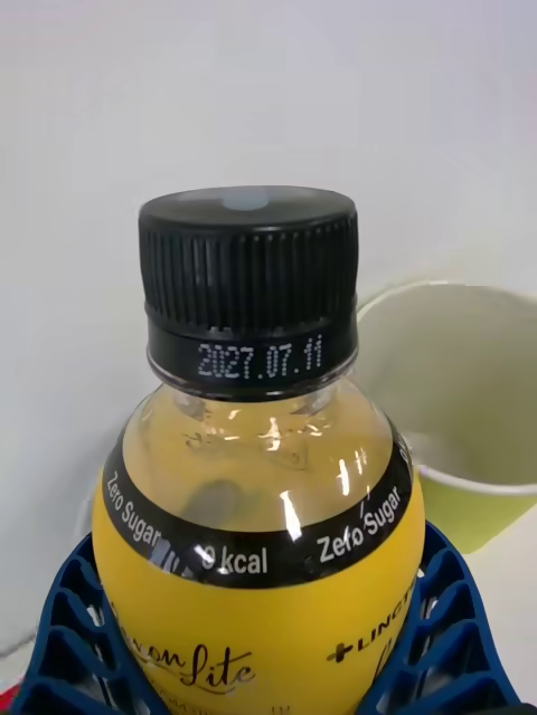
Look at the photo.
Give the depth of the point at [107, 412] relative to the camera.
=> It's about 31.3 centimetres away.
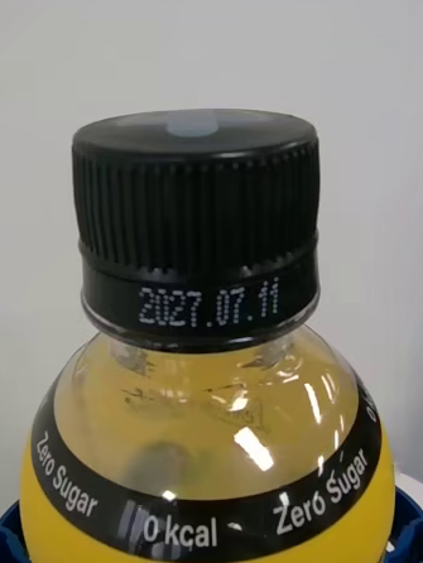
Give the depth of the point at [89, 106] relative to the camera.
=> It's about 20.2 centimetres away.
